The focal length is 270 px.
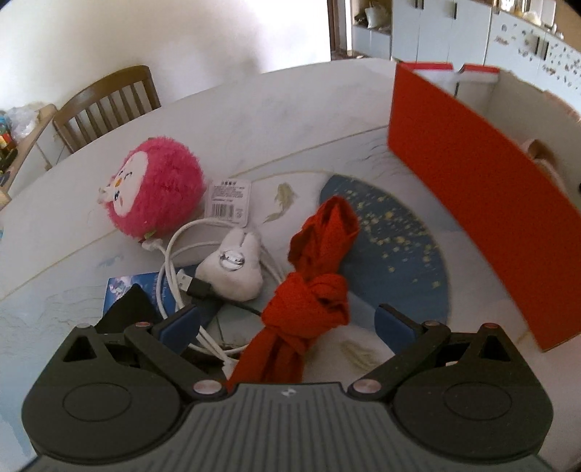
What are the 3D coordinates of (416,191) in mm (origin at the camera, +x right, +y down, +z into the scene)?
(131, -52, 252)

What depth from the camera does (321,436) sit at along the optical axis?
0.044 meters

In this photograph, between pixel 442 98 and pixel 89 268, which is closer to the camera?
pixel 442 98

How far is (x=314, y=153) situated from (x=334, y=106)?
124mm

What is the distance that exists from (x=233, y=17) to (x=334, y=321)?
1208mm

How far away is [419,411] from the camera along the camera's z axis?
47 millimetres

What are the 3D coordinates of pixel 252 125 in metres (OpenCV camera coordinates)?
(-0.049, -0.164, 0.352)

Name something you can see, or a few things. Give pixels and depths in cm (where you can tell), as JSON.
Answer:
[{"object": "knotted red cloth", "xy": [312, 287]}, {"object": "white cable", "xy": [169, 267]}, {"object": "red box", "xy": [472, 203], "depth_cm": 19.1}, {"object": "pink plush ball", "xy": [156, 192], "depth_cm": 20.1}, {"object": "blue booklet", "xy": [146, 281], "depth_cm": 19.3}, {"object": "small white plush", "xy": [232, 267], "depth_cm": 19.3}]

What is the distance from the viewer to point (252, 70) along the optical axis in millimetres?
1046

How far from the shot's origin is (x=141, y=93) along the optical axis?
836mm

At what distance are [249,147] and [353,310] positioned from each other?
23.2 centimetres

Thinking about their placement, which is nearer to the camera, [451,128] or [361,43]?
[451,128]

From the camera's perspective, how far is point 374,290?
19.9 cm

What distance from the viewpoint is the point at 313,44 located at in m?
1.046

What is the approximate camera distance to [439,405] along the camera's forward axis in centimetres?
4.7

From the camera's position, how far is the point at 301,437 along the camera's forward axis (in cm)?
4.4

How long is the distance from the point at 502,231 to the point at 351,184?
0.503 ft

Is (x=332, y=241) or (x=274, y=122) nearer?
(x=332, y=241)
